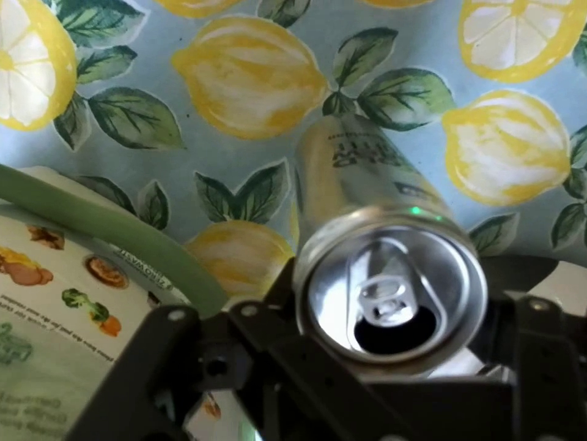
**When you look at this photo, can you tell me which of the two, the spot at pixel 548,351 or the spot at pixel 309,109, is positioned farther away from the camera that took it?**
My answer is the spot at pixel 309,109.

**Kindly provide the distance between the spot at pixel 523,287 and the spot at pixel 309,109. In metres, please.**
About 0.169 meters.

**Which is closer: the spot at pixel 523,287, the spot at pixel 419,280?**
The spot at pixel 419,280 is closest.

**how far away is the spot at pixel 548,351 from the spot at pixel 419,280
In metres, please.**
approx 0.042 meters

